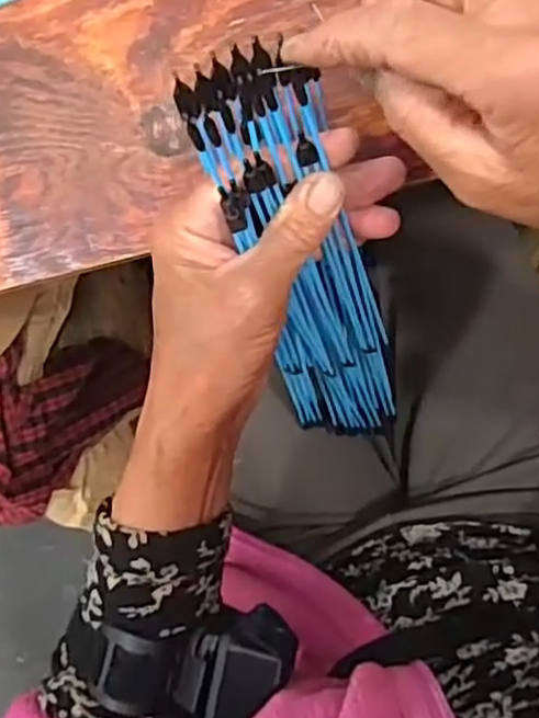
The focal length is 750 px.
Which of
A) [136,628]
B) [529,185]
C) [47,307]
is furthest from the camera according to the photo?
[47,307]

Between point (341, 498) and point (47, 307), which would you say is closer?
point (341, 498)

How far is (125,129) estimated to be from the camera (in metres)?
0.371

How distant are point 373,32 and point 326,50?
1.9 centimetres

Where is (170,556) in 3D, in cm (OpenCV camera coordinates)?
(-4.3, 8.5, 34.8)

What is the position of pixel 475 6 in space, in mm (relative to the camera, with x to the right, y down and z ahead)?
(66, -113, 226)

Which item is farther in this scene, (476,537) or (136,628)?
(476,537)

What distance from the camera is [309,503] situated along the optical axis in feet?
1.911

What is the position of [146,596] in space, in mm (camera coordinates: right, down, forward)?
(-53, 102, 348)

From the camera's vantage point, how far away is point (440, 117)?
0.803ft

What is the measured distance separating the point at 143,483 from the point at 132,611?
0.059 metres

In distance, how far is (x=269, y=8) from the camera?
0.361 meters

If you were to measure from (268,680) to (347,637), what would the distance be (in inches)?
3.99

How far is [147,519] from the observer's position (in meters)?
0.339

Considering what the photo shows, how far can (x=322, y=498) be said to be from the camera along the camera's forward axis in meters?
0.591

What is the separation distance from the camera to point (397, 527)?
52.0 centimetres

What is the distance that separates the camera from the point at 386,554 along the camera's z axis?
499 millimetres

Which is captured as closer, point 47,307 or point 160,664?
point 160,664

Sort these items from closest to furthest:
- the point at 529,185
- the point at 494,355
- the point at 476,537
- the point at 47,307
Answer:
the point at 529,185 → the point at 476,537 → the point at 494,355 → the point at 47,307

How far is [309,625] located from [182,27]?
0.340 meters

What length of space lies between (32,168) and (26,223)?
2.8 centimetres

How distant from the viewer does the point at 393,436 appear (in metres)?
0.636

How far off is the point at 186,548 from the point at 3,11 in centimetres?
28.4
